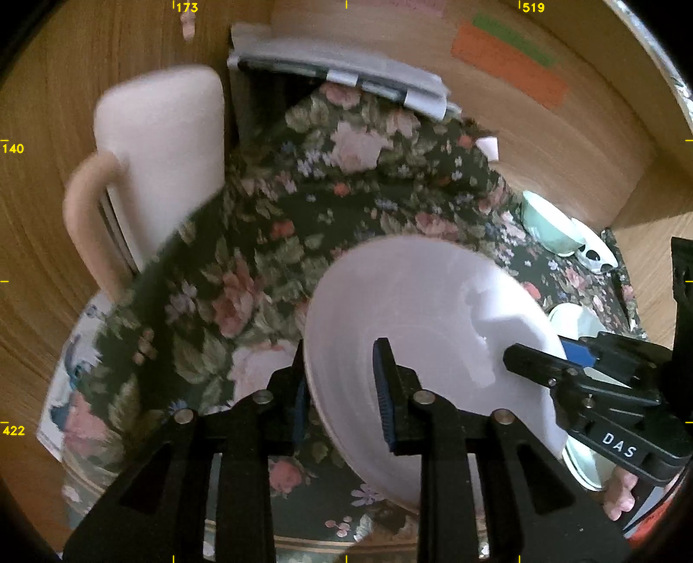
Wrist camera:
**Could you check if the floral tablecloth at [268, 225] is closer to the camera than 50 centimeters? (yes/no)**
Yes

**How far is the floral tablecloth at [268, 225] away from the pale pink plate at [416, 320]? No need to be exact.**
It's about 15 centimeters.

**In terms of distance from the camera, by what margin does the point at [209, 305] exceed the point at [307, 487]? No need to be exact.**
By about 5 centimeters.

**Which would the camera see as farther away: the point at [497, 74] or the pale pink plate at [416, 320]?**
The point at [497, 74] sits farther back.

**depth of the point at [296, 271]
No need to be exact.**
19 centimeters, roughly.

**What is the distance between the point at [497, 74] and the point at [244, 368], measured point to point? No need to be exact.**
Estimated: 47 centimeters.

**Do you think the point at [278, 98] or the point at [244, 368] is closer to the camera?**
The point at [244, 368], I think.

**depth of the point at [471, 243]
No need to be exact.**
Its depth is about 28 centimeters.

